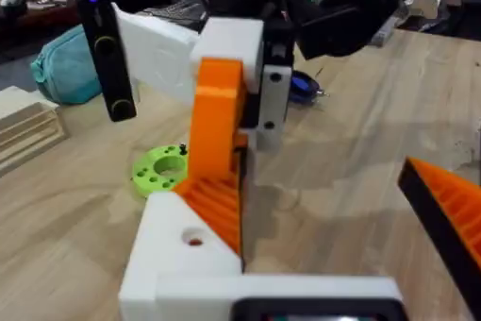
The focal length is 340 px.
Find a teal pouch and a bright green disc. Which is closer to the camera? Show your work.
Teal pouch: pixel (64, 72), depth ≈ 54.5 cm
Bright green disc: pixel (160, 168), depth ≈ 43.1 cm
Depths: 43.1 < 54.5
Closer: bright green disc
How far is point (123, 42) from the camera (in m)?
0.291
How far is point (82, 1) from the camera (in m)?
0.272
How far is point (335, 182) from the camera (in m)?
0.425
